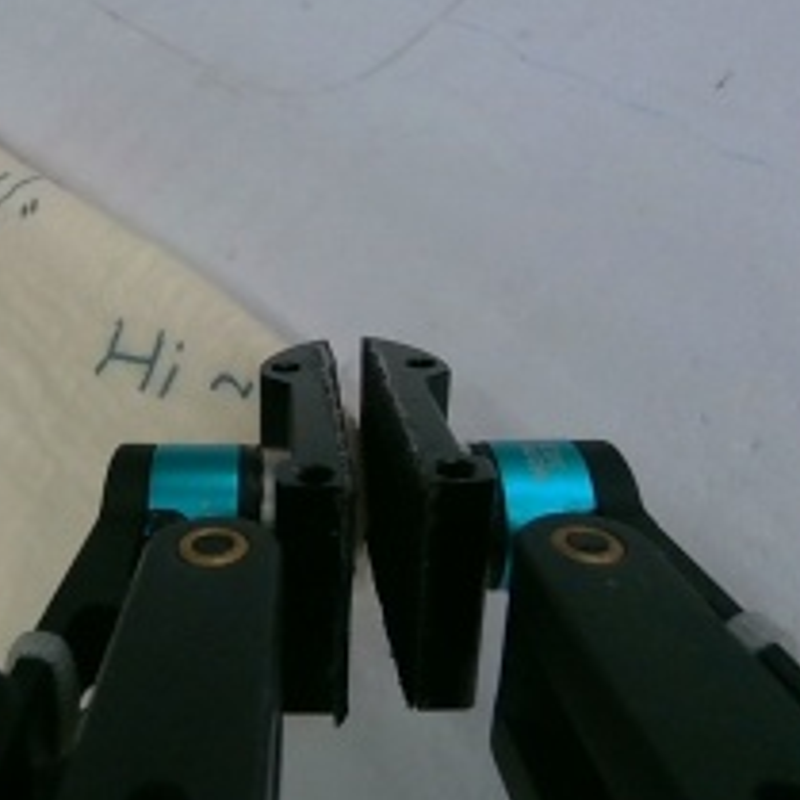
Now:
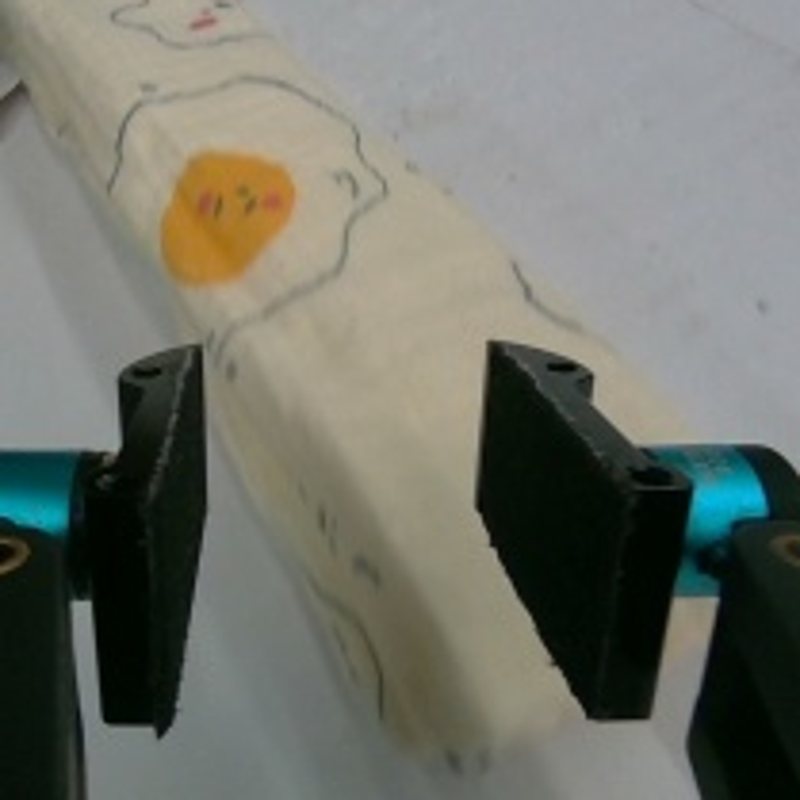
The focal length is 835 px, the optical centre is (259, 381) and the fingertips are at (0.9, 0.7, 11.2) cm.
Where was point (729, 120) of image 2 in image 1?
[134, 162]
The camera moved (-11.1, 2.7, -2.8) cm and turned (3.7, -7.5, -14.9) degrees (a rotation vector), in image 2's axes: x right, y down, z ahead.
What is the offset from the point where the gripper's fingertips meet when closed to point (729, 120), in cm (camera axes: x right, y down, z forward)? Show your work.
Same point in image 1: (134, 162)
Lens distortion: small
Without the rotation = (134, 162) rotated by (-3.7, 7.5, 14.9) degrees = (296, 209)
Disparity in x = 296 − 729 = -433 px
Pixels from centre = 296 − 259 = 37 px
Depth = (focal length × move right − pixels from centre × move ahead) ÷ disparity = (835 × (-11.1) − 37 × (-2.8)) ÷ (-433) = (-9268.5 − (-103.6)) ÷ (-433) = -9164.9 ÷ (-433) = 21.2 cm
Right of the camera ≈ 12.1 cm
Down from the camera ≈ -6.7 cm
Offset = (right, down, depth) − fingertips = (12.1, -6.7, 21.2) − (0.9, 0.7, 11.2) = (11.2, -7.4, 10.0) cm
Is that point where the fingertips would close? no
